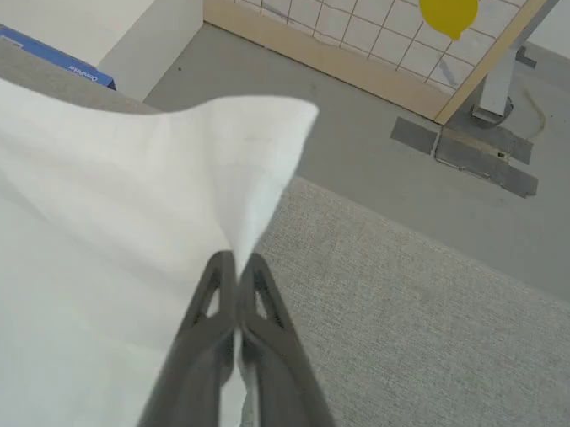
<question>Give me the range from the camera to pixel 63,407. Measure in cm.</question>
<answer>17.1 cm</answer>
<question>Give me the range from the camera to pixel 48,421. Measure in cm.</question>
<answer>16.7 cm</answer>
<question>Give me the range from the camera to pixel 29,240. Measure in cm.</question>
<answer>19.3 cm</answer>
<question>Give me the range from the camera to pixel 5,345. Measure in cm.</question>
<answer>17.6 cm</answer>
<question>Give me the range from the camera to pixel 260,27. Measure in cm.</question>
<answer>74.5 cm</answer>
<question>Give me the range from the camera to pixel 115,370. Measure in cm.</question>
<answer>18.2 cm</answer>
